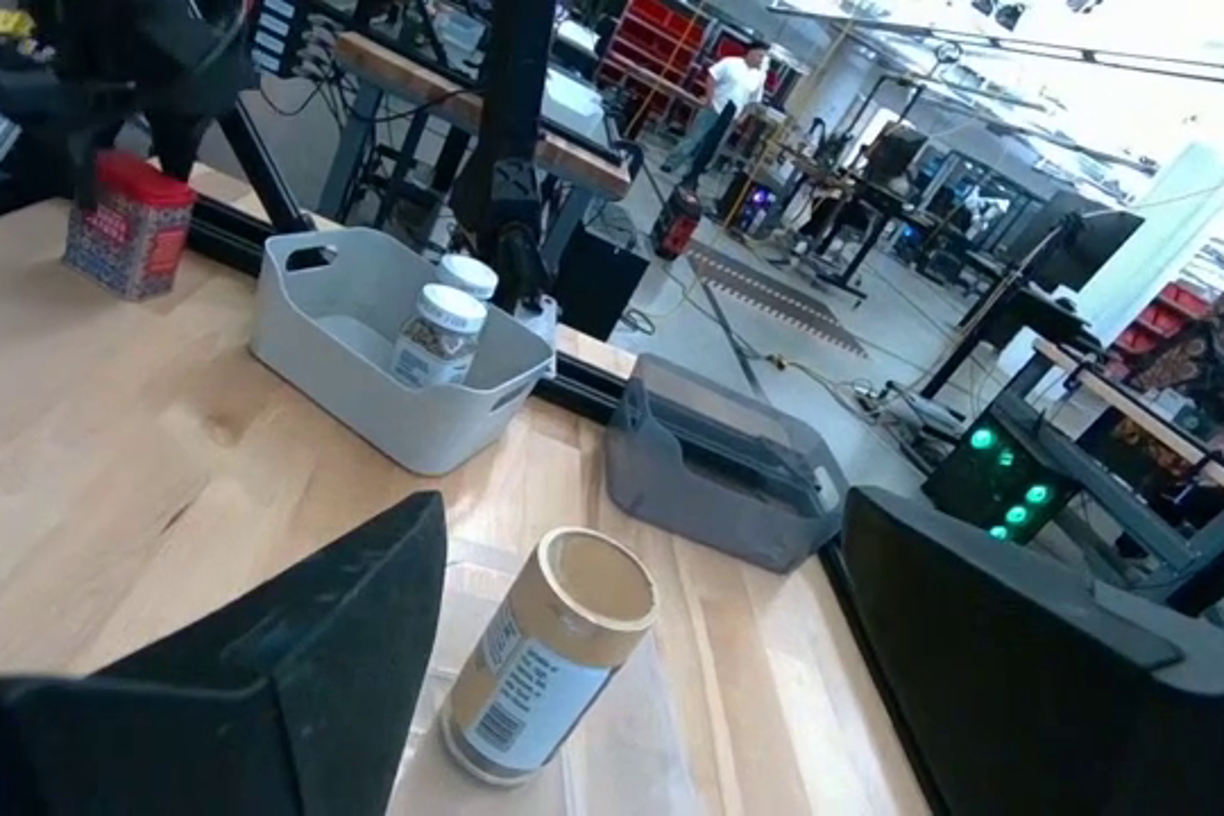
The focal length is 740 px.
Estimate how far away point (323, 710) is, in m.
0.07
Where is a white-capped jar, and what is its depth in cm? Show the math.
Location: (436, 347)
Opposite edges: (423, 385), (455, 288)
Size in the image = sqrt((455 - 423)**2 + (385 - 288)**2) = 102 px
Actual size ~ 6.8 cm
Distance = focal length * actual size / size in the image = 740 * 6.8 / 102 = 49.3 cm
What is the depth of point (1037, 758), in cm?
6.9
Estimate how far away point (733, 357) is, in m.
4.04
